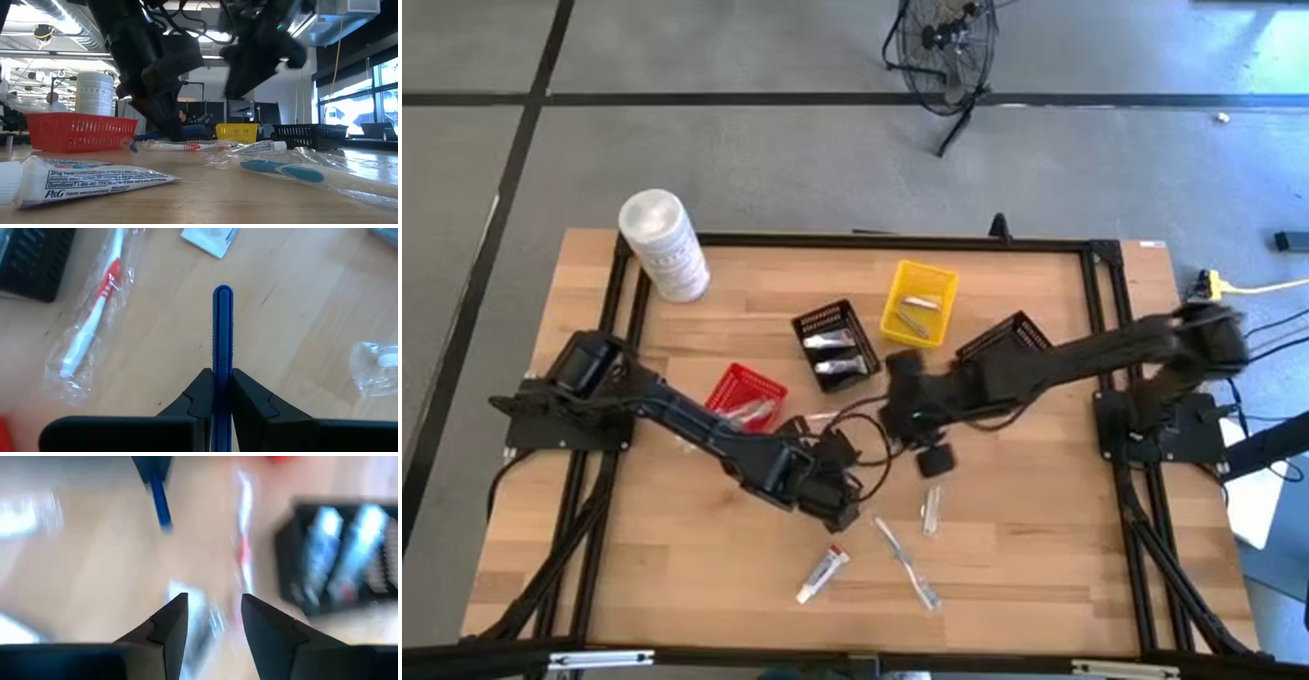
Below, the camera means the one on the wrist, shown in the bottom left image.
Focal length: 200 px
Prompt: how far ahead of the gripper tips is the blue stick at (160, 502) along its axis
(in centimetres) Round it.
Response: 7 centimetres

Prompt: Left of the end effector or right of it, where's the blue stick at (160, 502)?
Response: left

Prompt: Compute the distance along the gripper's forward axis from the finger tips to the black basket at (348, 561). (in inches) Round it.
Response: 5 inches

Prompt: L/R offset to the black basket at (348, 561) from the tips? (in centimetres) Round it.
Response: right: 16 centimetres

